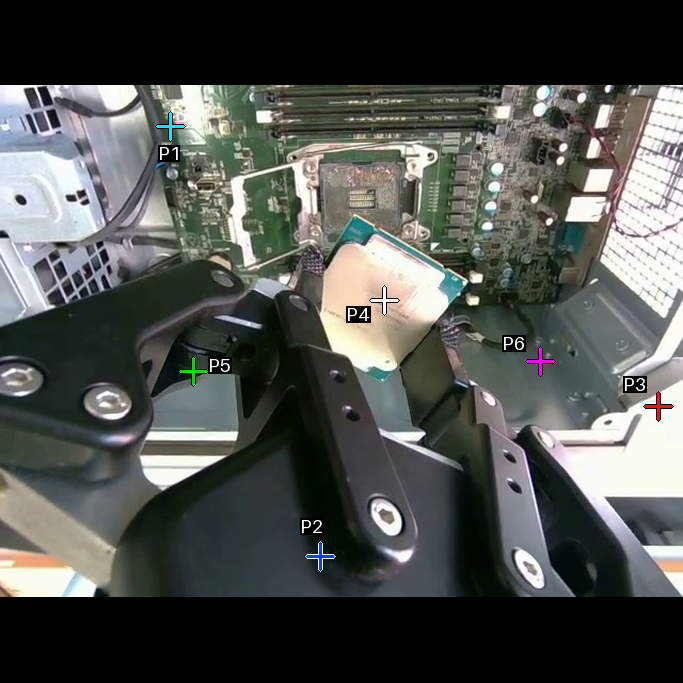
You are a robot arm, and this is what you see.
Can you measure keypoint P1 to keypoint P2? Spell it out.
thirty centimetres
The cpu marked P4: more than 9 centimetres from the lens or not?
yes
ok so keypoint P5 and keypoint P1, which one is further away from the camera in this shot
keypoint P1
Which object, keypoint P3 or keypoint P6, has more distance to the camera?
keypoint P6
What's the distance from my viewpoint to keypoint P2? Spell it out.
six centimetres
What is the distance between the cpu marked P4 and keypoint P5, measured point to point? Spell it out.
seven centimetres
